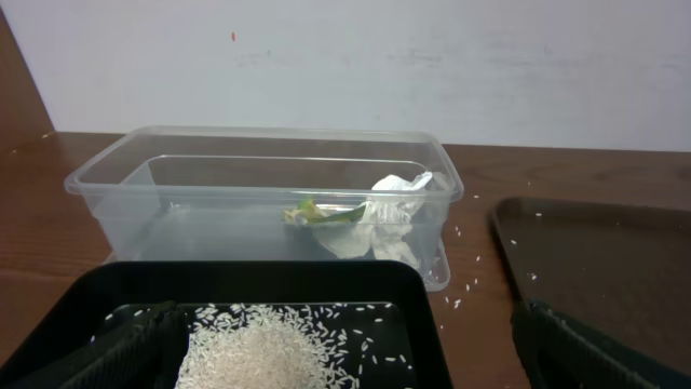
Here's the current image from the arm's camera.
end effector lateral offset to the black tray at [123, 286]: Left 18.8 centimeters
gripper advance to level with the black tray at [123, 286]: 15.6 centimeters
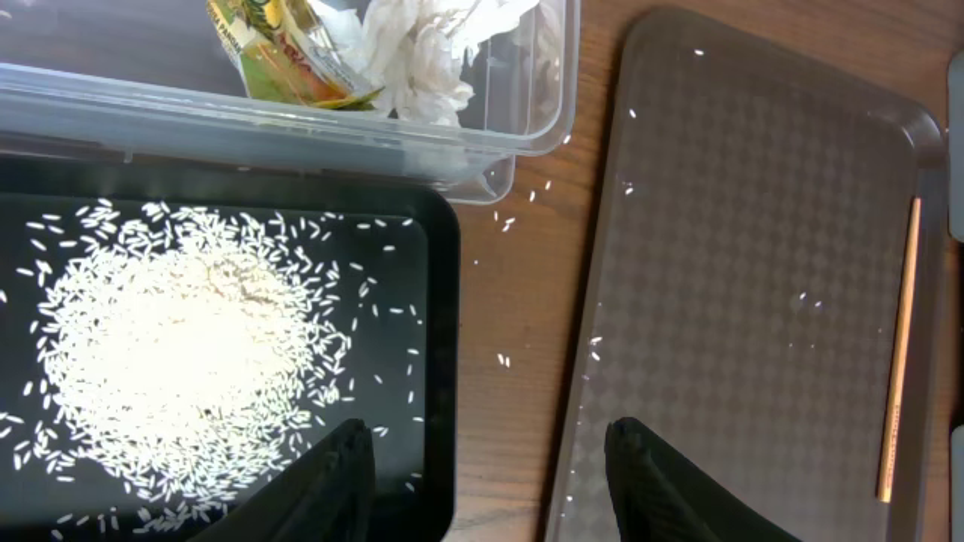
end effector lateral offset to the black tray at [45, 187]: Left 21.2 centimeters
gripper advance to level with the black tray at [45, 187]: 15.6 centimeters
